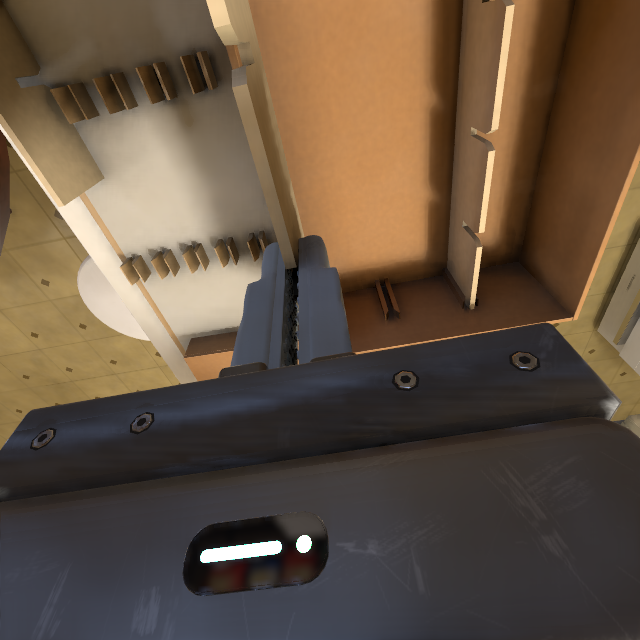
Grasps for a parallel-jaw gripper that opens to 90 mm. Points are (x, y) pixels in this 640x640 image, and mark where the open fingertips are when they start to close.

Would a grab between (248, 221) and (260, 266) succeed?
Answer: Yes

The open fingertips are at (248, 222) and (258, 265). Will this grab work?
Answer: Yes

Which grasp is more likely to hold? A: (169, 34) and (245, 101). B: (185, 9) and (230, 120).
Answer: B

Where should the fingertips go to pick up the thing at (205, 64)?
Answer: [[193, 10], [223, 120]]

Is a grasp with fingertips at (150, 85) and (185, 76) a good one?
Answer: No

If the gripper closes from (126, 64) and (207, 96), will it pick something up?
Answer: No

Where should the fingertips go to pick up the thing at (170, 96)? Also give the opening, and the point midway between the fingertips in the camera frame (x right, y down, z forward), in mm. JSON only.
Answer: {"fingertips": [[149, 34], [185, 120]], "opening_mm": 49, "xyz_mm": [-104, -163, 230]}

